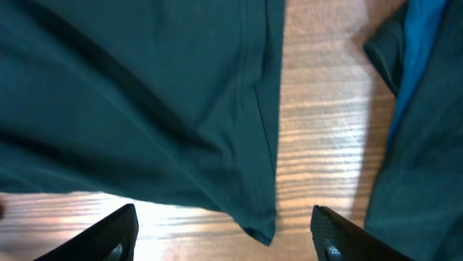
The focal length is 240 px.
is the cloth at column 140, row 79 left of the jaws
yes
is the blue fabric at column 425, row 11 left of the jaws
no
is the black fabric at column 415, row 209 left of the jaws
no
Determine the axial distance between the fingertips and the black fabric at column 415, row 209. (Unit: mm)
Estimated 101 millimetres.
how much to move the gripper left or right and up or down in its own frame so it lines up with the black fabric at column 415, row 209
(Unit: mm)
It's 179 millimetres to the right and 91 millimetres down in the gripper's frame.
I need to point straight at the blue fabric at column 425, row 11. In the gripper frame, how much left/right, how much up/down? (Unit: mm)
In the gripper's own frame, pointing the fingers straight at the blue fabric at column 425, row 11 calls for a shift of 128 millimetres to the right and 78 millimetres up.
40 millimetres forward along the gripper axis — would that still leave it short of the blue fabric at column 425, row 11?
yes
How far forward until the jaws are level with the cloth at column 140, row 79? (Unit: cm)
Something like 13.8 centimetres.
